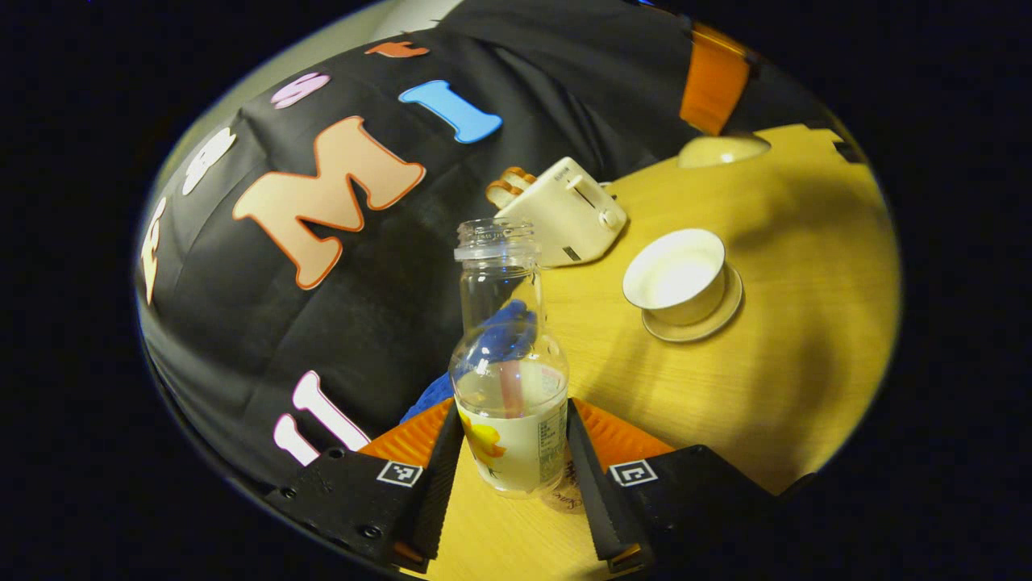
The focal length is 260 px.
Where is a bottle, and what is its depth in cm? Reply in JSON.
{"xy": [506, 369], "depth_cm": 9.6}
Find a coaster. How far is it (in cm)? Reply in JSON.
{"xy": [679, 333], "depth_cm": 16.2}
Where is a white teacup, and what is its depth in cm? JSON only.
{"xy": [675, 283], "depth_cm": 16.4}
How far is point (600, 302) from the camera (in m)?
0.293
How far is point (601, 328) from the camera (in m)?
0.257
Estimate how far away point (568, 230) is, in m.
0.346
